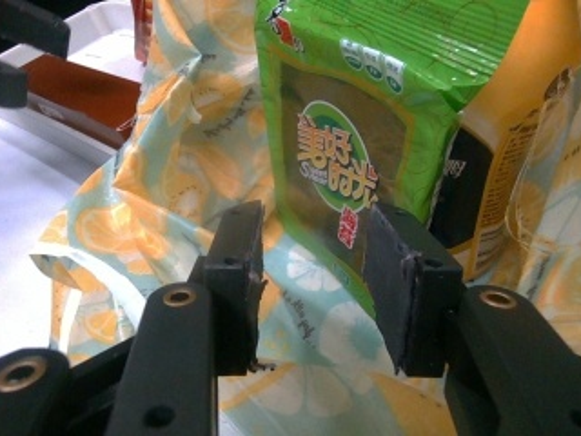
Which is closer to the camera if you compare the spot at pixel (x=512, y=164) and the spot at pixel (x=84, y=131)?
A. the spot at pixel (x=512, y=164)
B. the spot at pixel (x=84, y=131)
Answer:
A
6 inches — is the spot at pixel (x=576, y=315) closer than that to the camera?
A. Yes
B. No
Answer:
A
How far does the camera sit from the spot at pixel (x=128, y=213)?
A. 4.1 inches
B. 7.9 inches
Answer:
B
Could you estimate how far the spot at pixel (x=389, y=226) is from the camera?
A. 2.1 inches
B. 3.7 inches
Answer:
B
How long would a straight line from the spot at pixel (x=512, y=164) to the spot at pixel (x=576, y=315) be?
A. 1.5 inches
B. 0.8 inches
C. 5.8 inches
D. 3.0 inches
Answer:
D
Please report the distance between the lens and the spot at pixel (x=420, y=326).
A. 6.1 inches
B. 3.0 inches
C. 12.3 inches
D. 1.5 inches
Answer:
B
What's the z-distance of the spot at pixel (x=414, y=282) from the camera?
A. 5.2 inches
B. 3.0 inches
Answer:
B
How far off is the spot at pixel (x=128, y=213) from the spot at pixel (x=84, y=131)?
A. 2.4 inches
B. 5.0 inches
C. 1.2 inches
Answer:
B
